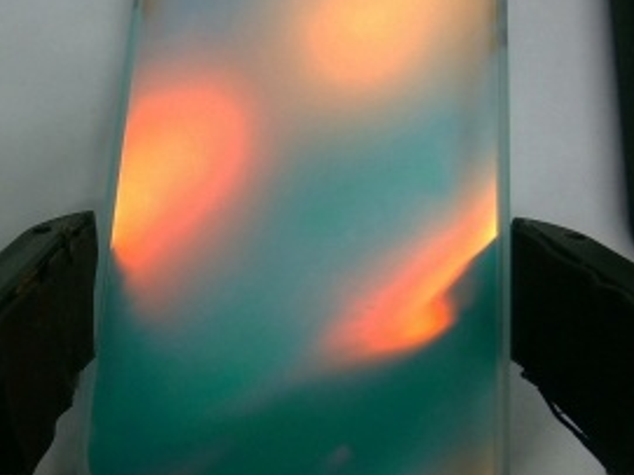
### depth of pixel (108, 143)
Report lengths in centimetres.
10.1 cm

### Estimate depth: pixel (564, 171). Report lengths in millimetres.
112 mm

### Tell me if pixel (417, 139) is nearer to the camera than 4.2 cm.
no

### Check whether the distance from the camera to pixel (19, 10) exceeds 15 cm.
no

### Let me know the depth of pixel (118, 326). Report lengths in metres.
0.086 m

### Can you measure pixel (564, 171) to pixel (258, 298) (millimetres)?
70 mm

